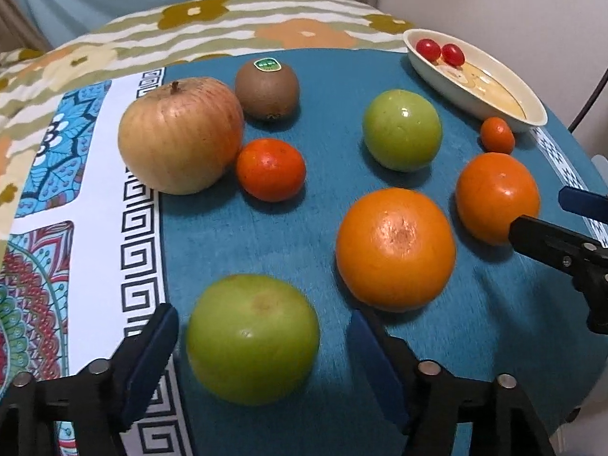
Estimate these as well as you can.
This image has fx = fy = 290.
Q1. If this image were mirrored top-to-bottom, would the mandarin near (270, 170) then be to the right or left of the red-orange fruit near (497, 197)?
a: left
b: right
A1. a: left

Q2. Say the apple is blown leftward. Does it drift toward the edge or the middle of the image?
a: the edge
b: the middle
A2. a: the edge

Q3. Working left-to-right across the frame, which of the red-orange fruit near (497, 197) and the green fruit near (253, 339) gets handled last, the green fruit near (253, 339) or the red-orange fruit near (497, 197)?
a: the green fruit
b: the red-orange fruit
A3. b: the red-orange fruit

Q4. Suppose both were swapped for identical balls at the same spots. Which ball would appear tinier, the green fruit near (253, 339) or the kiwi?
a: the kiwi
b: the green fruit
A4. a: the kiwi

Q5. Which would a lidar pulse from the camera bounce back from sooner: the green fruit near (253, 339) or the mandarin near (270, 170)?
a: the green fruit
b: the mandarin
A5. a: the green fruit

